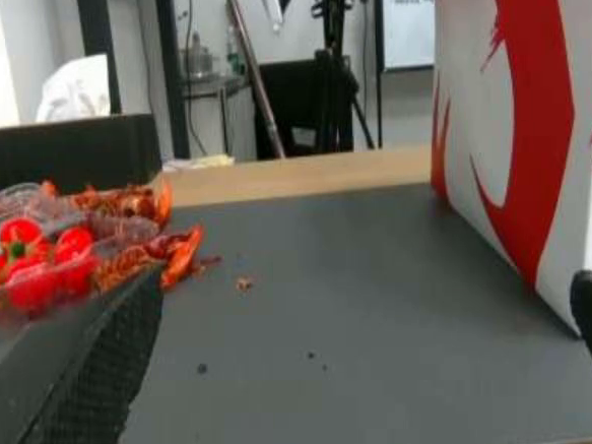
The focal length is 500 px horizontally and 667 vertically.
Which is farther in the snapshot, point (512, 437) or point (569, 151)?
point (569, 151)

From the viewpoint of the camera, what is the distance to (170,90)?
1401 millimetres

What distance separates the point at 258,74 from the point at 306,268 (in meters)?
2.35

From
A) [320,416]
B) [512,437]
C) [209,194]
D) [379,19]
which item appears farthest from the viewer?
[379,19]

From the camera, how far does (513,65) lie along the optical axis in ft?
0.96

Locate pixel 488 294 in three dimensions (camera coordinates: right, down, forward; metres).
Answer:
(0.126, 0.035, 0.309)

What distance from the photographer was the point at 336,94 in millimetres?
2243

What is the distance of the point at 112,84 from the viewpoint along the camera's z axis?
0.92 metres

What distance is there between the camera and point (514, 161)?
0.30 meters

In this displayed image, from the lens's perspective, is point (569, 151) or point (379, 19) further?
point (379, 19)

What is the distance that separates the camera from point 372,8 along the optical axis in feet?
8.43

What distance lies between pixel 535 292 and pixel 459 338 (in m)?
0.07

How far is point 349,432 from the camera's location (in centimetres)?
21.7

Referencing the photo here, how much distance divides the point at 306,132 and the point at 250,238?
7.677 feet

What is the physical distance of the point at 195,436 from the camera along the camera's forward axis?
22.9 centimetres

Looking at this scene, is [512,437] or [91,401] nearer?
[91,401]

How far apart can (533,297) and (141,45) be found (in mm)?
1131

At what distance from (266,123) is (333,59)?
626 mm

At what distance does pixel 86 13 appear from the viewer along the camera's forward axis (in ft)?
3.08

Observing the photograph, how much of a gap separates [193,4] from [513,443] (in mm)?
2845

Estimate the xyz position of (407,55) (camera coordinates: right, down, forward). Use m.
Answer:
(0.591, -0.651, 2.568)

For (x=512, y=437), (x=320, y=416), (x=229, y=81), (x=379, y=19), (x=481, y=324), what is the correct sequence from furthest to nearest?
(x=379, y=19) → (x=229, y=81) → (x=481, y=324) → (x=320, y=416) → (x=512, y=437)

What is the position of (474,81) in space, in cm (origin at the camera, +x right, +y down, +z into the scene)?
(13.0, -7.6, 35.1)
